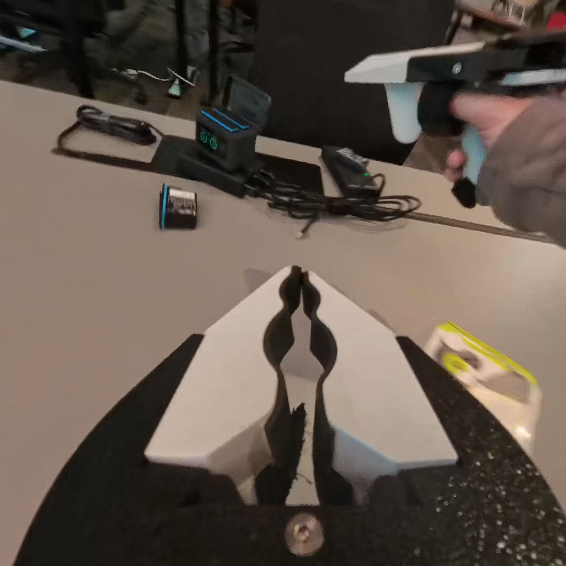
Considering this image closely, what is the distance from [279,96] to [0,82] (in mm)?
464

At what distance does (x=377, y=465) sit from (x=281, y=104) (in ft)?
2.54

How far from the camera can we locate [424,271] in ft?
1.44

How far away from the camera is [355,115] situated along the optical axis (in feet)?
2.57

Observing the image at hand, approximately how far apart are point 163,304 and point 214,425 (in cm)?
27.6

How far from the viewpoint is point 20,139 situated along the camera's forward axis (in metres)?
0.47

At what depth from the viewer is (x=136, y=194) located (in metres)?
0.43

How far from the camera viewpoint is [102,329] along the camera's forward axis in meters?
0.30

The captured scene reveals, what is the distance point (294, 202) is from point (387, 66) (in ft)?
0.77

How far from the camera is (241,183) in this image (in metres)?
0.45

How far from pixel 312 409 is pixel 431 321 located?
191 mm

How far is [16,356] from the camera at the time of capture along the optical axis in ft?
0.88

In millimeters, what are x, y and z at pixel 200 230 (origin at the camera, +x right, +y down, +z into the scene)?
(-98, -62, 409)

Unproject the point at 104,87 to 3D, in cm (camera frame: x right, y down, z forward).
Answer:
(-105.4, -115.8, 211.1)

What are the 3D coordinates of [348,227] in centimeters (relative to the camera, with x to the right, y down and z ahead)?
(9.6, -7.9, 47.5)

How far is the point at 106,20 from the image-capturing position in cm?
168.2

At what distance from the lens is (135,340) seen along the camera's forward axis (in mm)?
293
